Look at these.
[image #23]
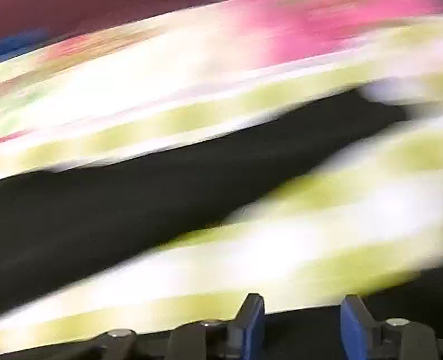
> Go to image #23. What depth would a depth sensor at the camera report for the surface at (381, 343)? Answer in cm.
~8.5 centimetres
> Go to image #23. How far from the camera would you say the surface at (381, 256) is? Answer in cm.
~29.6 centimetres
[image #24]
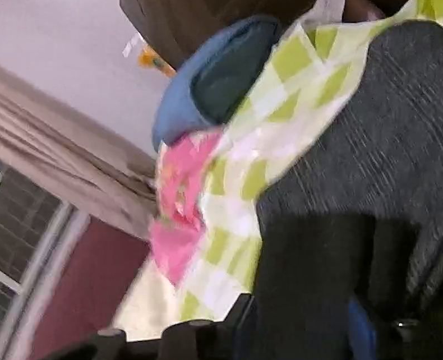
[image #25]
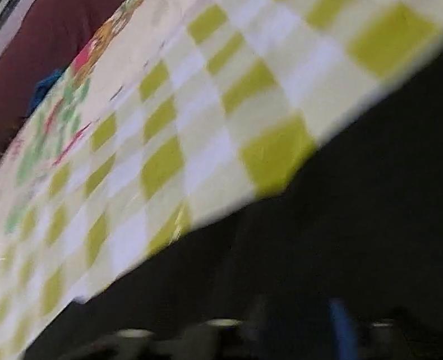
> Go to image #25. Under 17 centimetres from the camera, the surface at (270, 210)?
nope
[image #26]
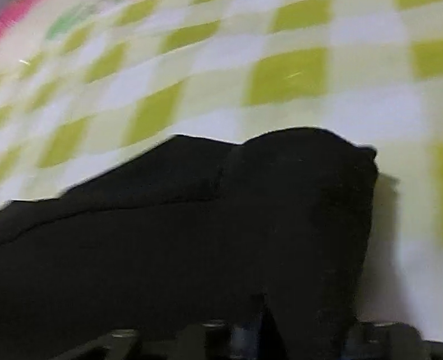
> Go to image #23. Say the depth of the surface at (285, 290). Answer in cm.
~29.5 centimetres
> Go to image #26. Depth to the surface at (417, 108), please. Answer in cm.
~20.4 centimetres
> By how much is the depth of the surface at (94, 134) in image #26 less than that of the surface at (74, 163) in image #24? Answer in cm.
177.7 centimetres
